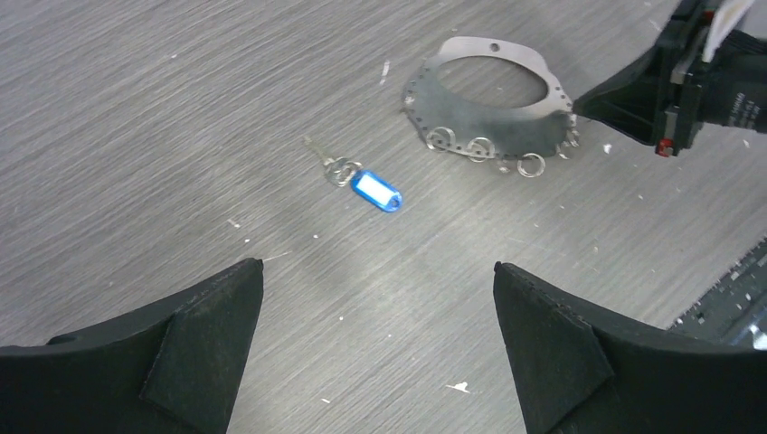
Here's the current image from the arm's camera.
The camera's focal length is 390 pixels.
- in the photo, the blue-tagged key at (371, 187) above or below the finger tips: above
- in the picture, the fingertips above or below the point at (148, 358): above
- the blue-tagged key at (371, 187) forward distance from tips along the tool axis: 0.16 metres
